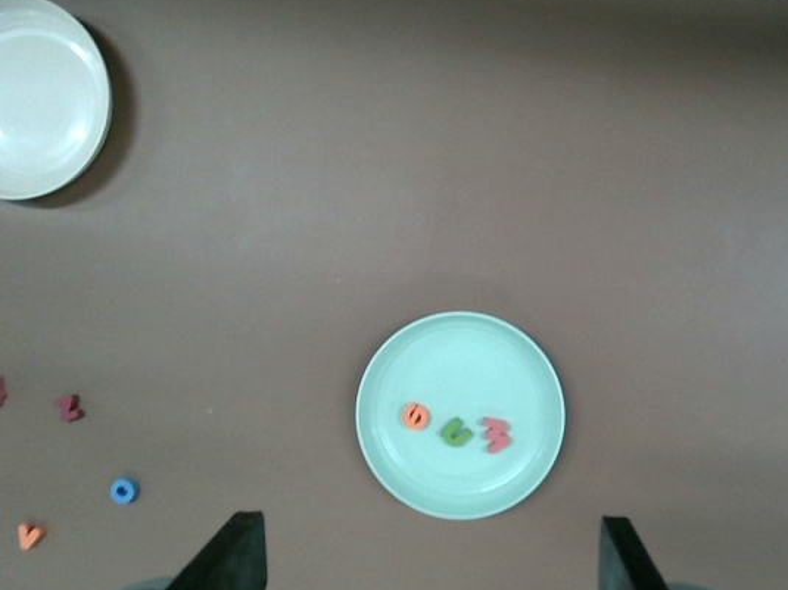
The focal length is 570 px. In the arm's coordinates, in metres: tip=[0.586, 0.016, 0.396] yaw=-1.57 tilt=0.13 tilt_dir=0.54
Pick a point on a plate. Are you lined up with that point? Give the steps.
Plate: at (469, 367)
Going straight down, the gripper lands at: (486, 379)
Error right in the picture ≈ -0.017 m
Error up in the picture ≈ 0.012 m
Picture right, in the arm's axes = (cos(yaw), sin(yaw)) = (cos(-1.57), sin(-1.57)) = (0.001, -1.000)
Picture up, in the arm's axes = (-sin(yaw), cos(yaw)) = (1.000, 0.001)
Move = error right × picture right + error up × picture up = -0.017 × (0.001, -1.000) + 0.012 × (1.000, 0.001) = (0.012, 0.017) m
Target = tip + move = (0.586, 0.016) + (0.012, 0.017) = (0.598, 0.033) m
Length of the move = √(0.012² + 0.017²) = 0.021 m
Lined up (within 0.02 m)? 0.021 ≥ 0.02, so no
